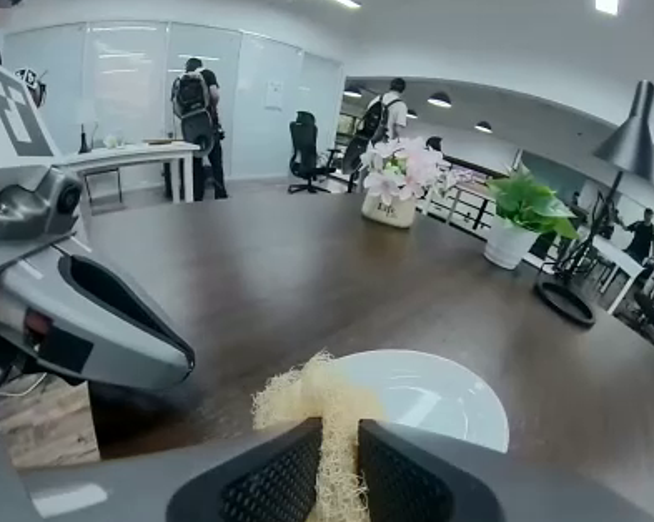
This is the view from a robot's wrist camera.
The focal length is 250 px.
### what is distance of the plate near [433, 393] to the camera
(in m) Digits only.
0.166

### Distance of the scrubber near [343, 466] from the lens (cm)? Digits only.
8.6

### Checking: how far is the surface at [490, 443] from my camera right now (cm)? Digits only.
12.4

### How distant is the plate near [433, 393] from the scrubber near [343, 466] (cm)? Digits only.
11.1

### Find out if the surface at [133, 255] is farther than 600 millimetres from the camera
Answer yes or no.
No

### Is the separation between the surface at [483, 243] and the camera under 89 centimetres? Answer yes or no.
Yes

